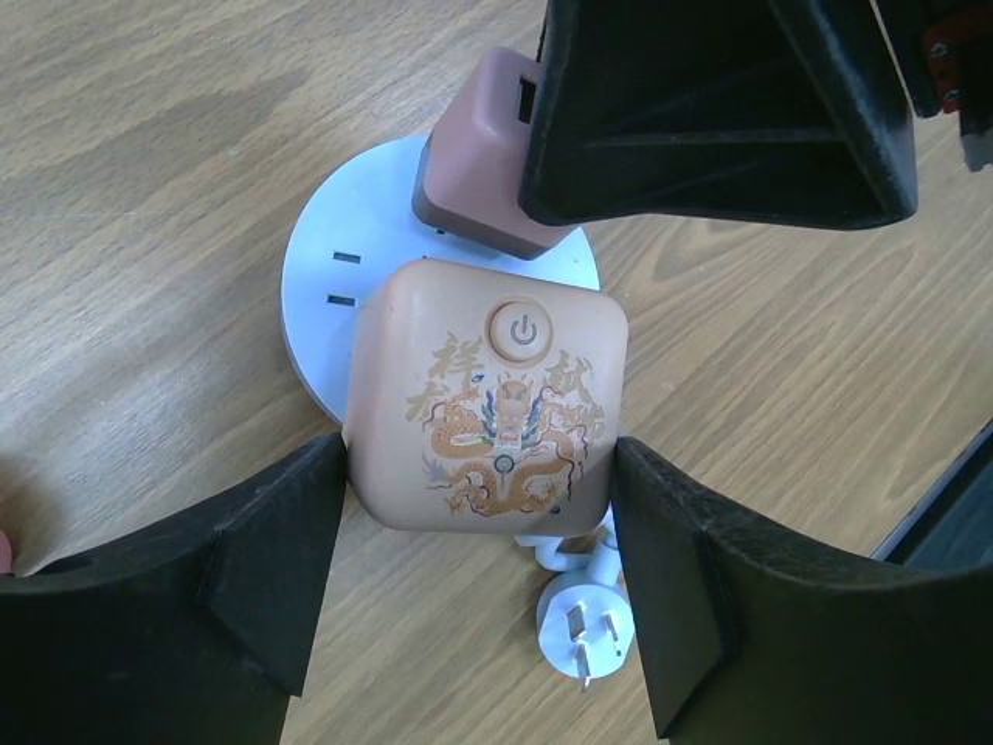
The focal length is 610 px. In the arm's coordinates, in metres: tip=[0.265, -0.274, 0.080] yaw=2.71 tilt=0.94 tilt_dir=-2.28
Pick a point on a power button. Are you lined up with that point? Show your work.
Power button: pixel (522, 325)
Going straight down, the gripper lands at: (477, 447)
Error right in the image ≈ 0.002 m
Error up in the image ≈ 0.027 m
Image right, in the arm's axes = (cos(yaw), sin(yaw)) = (cos(2.71), sin(2.71)) = (-0.908, 0.418)
Image up, in the arm's axes = (-sin(yaw), cos(yaw)) = (-0.418, -0.908)
Move = error right × image right + error up × image up = 0.002 × (-0.908, 0.418) + 0.027 × (-0.418, -0.908) = (-0.013, -0.024) m
New position = tip + move = (0.265, -0.274) + (-0.013, -0.024) = (0.252, -0.298) m
Length of the move = √((-0.013)² + (-0.024)²) = 0.027 m
Lined up (within 0.02 m)? 0.027 ≥ 0.02, so no
